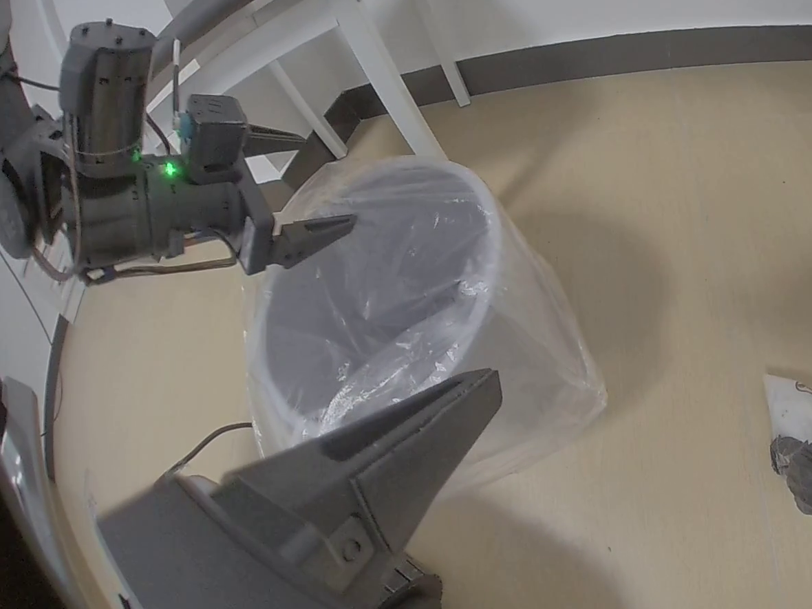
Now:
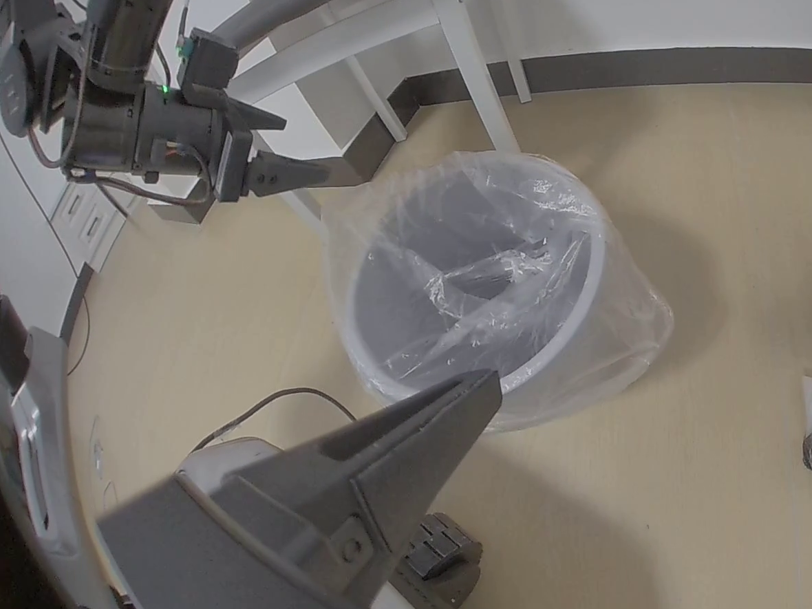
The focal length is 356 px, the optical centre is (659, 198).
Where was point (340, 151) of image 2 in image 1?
[278, 173]
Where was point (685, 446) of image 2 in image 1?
[641, 461]
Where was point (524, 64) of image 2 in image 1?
[460, 65]
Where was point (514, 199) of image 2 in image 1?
[419, 206]
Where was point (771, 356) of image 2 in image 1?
[729, 355]
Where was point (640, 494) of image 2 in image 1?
[599, 515]
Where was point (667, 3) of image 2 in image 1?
out of view
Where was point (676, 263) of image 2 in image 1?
[622, 262]
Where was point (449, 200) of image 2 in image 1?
[357, 214]
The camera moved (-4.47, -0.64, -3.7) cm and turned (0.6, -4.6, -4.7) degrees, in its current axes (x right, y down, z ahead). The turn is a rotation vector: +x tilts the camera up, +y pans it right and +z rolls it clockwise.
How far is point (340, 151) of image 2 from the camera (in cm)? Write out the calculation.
Match in image 1: (278, 173)
Lens distortion: too large to triangulate
Depth ≈ 58.1 cm
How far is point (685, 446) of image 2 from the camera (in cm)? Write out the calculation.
Match in image 1: (641, 461)
Lens distortion: too large to triangulate
Depth ≈ 36.0 cm
